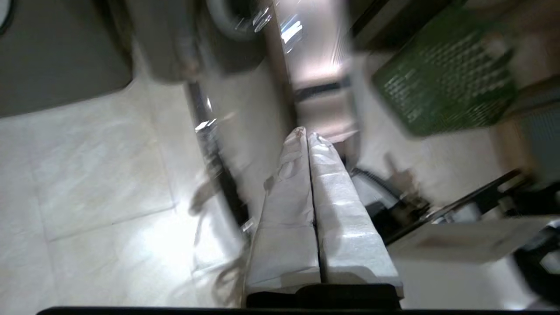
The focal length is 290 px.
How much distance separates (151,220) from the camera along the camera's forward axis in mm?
845

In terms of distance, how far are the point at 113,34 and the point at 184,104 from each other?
10.24 inches

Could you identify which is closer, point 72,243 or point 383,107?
point 72,243

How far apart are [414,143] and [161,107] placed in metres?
0.918

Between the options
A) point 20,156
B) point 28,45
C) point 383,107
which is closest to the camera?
point 28,45

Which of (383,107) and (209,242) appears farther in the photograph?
(383,107)

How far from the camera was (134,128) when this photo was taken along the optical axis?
2.806ft

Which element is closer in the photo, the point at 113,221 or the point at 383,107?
the point at 113,221

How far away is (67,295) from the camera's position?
77.6cm

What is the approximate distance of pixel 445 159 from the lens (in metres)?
1.113

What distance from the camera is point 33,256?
0.765 m

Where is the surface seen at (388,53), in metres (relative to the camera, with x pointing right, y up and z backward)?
(0.429, 0.413, -1.102)

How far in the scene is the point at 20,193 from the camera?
2.532ft

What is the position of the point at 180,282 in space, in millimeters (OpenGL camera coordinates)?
(-289, -367, -848)

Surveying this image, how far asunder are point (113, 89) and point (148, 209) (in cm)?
37.2

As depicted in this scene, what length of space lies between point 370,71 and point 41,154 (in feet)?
3.623

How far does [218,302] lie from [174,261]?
17.8cm

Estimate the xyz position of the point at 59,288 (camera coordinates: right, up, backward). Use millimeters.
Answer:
(-592, -350, -773)

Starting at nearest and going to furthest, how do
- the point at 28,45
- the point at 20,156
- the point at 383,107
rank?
the point at 28,45, the point at 20,156, the point at 383,107

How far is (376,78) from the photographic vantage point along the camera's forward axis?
3.445ft

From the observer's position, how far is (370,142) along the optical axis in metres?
1.061

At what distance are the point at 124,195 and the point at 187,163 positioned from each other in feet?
0.656

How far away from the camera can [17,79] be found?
69.1cm
